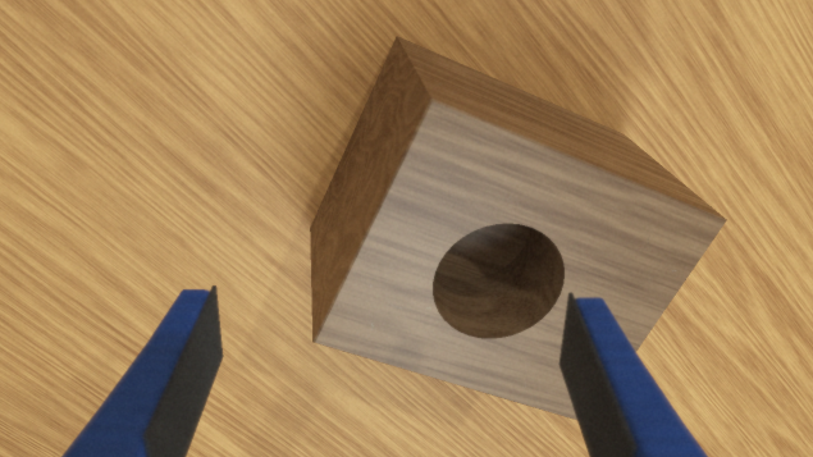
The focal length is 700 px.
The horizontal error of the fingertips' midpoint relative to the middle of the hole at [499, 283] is 1.6 inches.
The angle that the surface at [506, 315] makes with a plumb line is 0 degrees.
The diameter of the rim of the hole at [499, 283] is 1.4 inches.
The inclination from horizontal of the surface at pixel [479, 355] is 0 degrees.
